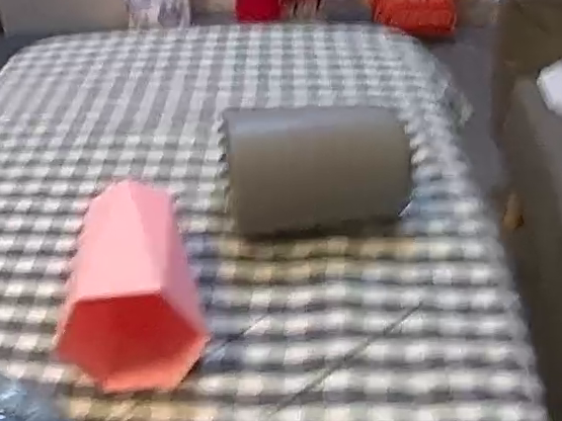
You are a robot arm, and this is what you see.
Operator: Which half of the photo would you search to find the pink faceted cup, right or left?
Robot: Left
Operator: Someone sharing the camera's viewpoint is told to glance toward the pink faceted cup. With 12 o'clock straight ahead, should they glance nearer 3 o'clock or 9 o'clock?
Robot: 9 o'clock
Operator: A caption banner slides in from one edge of the photo. From which edge, top or bottom, must it come to cover the pink faceted cup before the grey cylinder at 318,168?
Robot: Bottom
